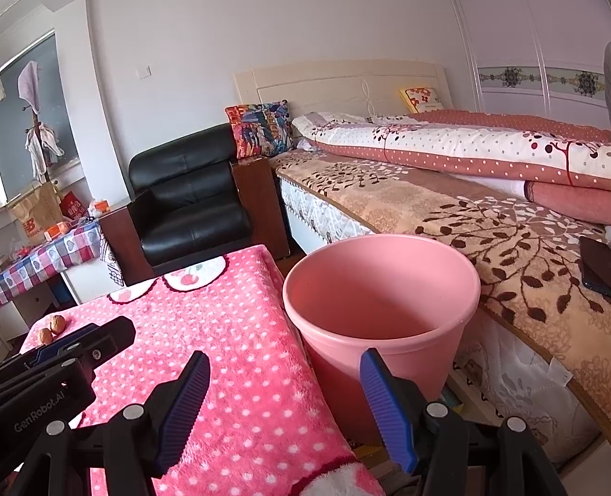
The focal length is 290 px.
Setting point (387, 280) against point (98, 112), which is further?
point (98, 112)

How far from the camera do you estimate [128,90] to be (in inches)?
60.76

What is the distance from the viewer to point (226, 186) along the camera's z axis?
168.4 centimetres

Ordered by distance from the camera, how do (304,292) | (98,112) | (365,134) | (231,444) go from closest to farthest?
(231,444) → (304,292) → (365,134) → (98,112)

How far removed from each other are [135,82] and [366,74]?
1.67 metres

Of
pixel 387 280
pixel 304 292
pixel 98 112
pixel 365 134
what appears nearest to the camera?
pixel 304 292

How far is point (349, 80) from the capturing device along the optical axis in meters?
1.87

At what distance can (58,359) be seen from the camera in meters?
0.08

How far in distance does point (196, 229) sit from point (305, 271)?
111.0 centimetres

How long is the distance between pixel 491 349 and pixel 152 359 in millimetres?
446

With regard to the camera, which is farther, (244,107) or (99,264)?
(244,107)

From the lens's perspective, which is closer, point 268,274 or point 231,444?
point 231,444

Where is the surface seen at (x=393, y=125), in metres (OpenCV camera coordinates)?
(0.305, -0.427, 0.904)

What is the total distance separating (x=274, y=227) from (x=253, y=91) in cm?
99.9

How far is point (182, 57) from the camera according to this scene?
157.9 cm

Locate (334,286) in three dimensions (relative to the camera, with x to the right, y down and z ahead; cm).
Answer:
(4.1, 5.3, 39.9)

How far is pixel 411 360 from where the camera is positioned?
0.23 m

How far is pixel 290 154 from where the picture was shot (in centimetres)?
163.3

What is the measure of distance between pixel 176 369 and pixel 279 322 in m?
0.13

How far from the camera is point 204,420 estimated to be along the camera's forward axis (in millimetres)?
209

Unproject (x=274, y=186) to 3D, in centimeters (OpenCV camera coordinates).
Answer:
(-15.0, -30.4, 138.9)

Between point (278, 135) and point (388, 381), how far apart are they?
181.1cm

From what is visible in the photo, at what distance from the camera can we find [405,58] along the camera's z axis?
197.0cm
